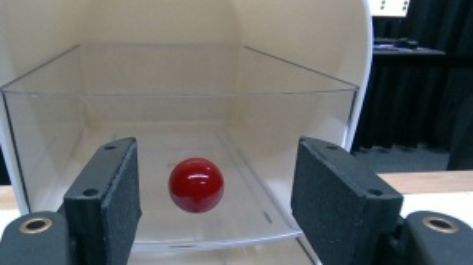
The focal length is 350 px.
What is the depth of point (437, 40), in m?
2.223
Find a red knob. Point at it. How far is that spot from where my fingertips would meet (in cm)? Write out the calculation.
Where the fingertips would meet: at (223, 186), depth ~ 11.2 cm
Red knob: at (195, 184), depth ~ 10.4 cm
Forward = object depth - fingertip depth = 10.4 - 11.2 = -0.8 cm
Right of the fingertips ~ -0.9 cm
Down from the fingertips ~ -0.1 cm
Straight-line distance = sqrt(forward**2 + right**2 + down**2) = sqrt((-0.8)**2 + (-0.9)**2 + (-0.1)**2) = 1.2 cm
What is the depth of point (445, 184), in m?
0.449
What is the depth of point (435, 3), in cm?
213.7
